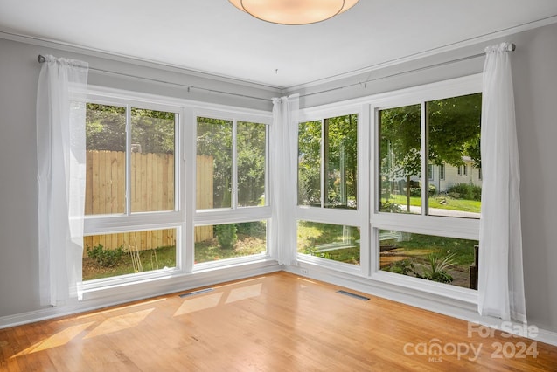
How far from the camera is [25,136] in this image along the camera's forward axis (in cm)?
346

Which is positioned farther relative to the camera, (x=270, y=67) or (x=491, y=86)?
(x=270, y=67)

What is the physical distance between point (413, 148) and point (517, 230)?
1.31 metres

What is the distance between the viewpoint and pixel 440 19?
3.05 metres

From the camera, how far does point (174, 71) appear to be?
438 centimetres

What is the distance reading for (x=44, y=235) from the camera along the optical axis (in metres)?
3.46

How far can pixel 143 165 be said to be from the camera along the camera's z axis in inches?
168

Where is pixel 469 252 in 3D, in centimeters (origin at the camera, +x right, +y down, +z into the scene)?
(180, 63, 365)

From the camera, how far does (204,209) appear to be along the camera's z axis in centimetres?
475

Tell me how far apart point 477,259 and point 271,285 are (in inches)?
90.7

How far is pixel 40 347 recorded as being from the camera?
117 inches

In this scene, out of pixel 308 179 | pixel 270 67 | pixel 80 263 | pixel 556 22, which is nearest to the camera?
pixel 556 22

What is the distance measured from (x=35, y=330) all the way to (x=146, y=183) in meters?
1.71

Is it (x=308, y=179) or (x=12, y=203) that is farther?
(x=308, y=179)

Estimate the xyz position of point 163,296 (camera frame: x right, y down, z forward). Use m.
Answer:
(-1.26, 1.22, 4.27)

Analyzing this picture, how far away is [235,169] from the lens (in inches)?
198

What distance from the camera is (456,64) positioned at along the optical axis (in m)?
3.64

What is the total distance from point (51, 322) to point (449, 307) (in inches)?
145

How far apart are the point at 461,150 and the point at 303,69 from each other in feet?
6.23

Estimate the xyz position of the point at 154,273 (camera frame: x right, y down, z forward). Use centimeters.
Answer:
(-139, 99, 435)

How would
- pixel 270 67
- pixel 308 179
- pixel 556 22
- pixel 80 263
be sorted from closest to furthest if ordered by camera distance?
pixel 556 22, pixel 80 263, pixel 270 67, pixel 308 179

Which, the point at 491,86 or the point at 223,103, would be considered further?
the point at 223,103

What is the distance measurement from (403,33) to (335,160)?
1.87 m
